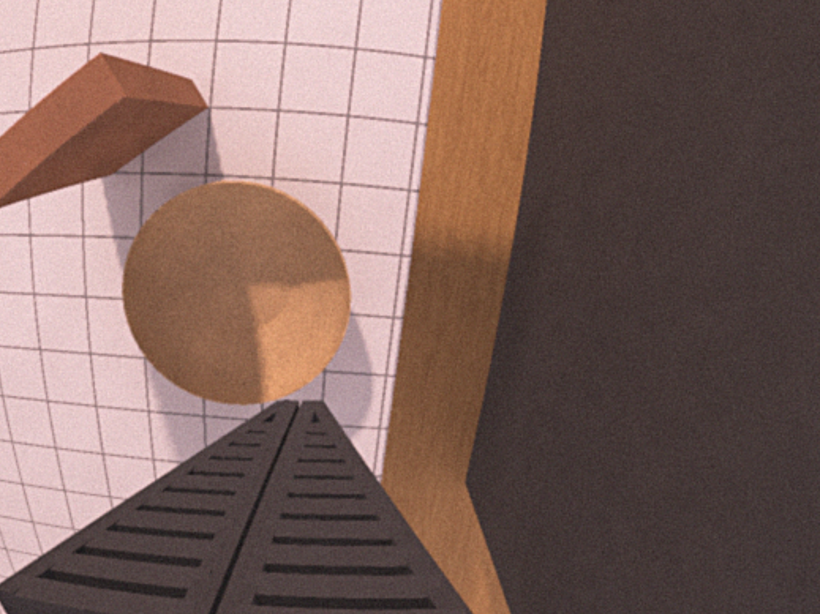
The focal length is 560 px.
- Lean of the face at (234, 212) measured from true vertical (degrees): 59°
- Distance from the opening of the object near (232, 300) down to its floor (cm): 4.3 centimeters
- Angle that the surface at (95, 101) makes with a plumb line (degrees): 90°
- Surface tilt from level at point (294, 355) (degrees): 43°
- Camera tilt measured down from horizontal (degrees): 70°
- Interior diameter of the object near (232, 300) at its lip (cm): 14.4 centimeters
